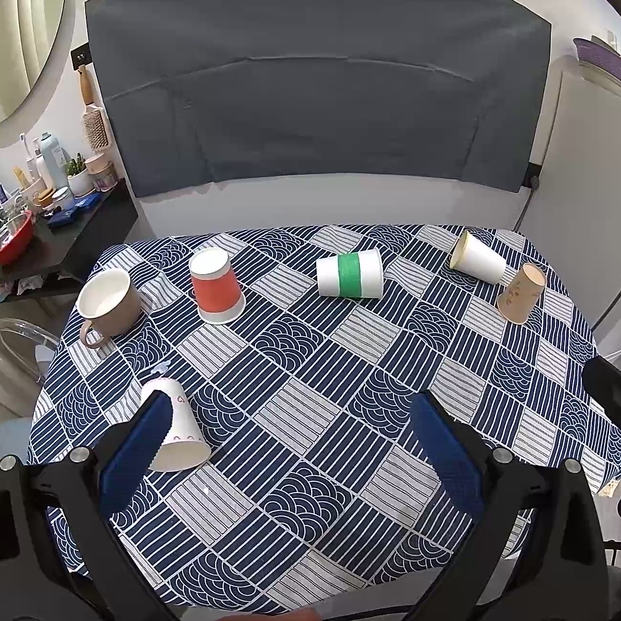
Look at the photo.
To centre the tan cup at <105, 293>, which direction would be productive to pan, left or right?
left
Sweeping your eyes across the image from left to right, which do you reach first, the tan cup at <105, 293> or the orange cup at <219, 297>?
the tan cup
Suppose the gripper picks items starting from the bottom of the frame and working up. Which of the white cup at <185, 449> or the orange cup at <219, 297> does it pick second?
the orange cup
